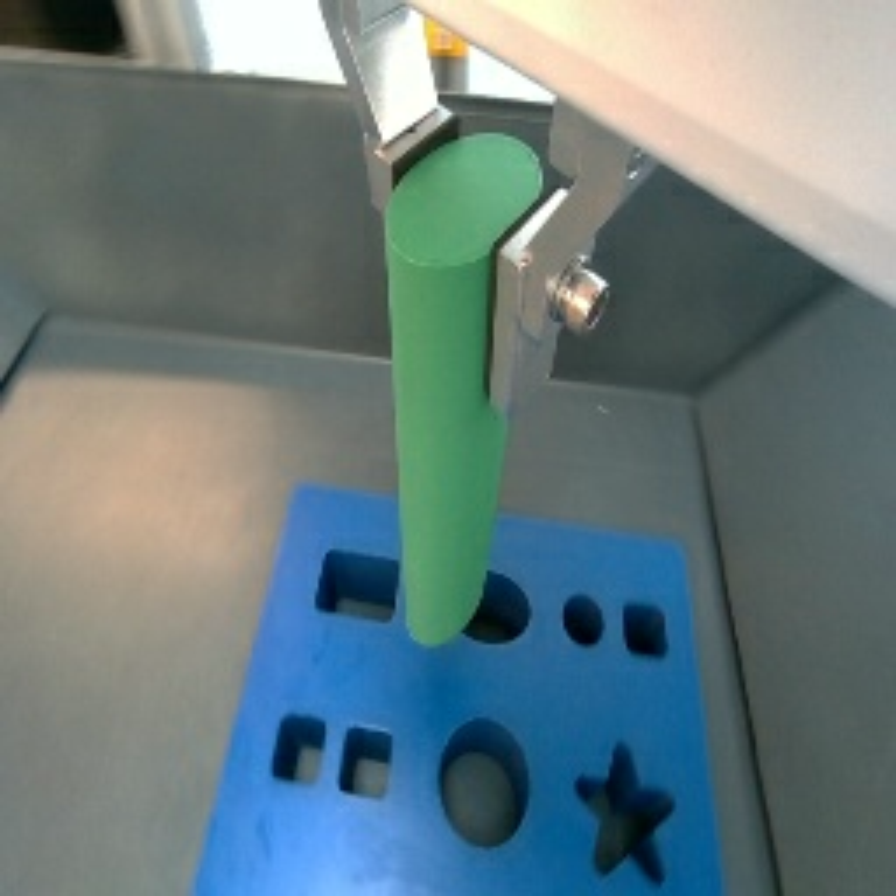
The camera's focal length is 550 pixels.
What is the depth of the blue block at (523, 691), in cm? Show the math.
Actual size ≈ 22.7 cm
Opposite edges: (246, 691), (698, 691)
Apparent size = 698 − 246 = 452 px
Depth = focal length × actual size ÷ apparent size = 550 × 22.7 ÷ 452 = 27.6 cm
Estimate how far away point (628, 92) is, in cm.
7.5
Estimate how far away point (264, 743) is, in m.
0.26
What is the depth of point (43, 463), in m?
0.39
